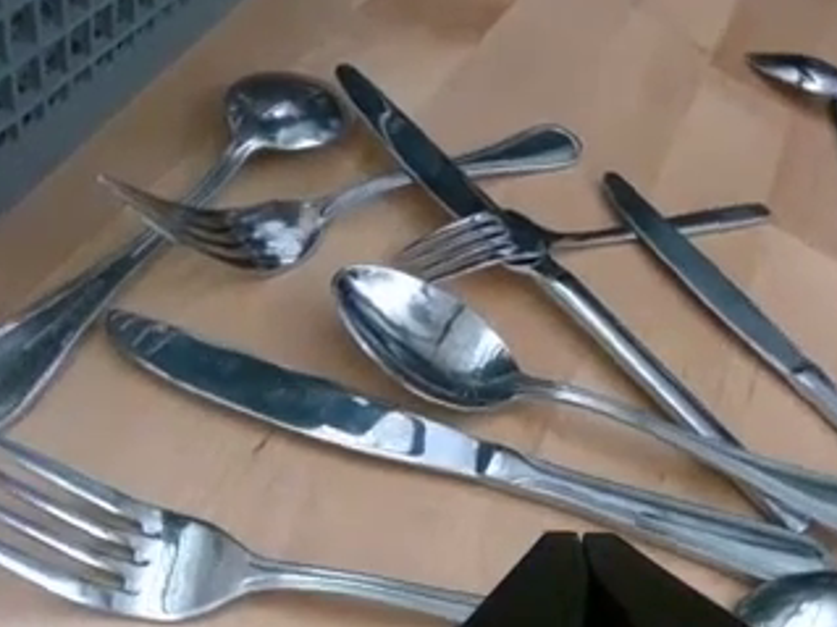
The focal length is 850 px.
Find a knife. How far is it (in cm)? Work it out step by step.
Position in the image: (276, 394)
Opposite edges: (110, 338), (807, 571)
Apparent span = √((807 − 110)² + (571 − 338)²) = 735 px
Actual span ≈ 20.2 cm
Distance = focal length × actual span / apparent span = 850 × 20.2 / 735 = 23.4 cm
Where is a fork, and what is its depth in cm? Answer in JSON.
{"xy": [148, 565], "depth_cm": 19.1}
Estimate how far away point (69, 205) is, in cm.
24.3
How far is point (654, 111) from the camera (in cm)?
37.1
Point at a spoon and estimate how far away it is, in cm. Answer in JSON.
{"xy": [423, 337], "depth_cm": 23.6}
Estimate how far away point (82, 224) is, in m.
0.240
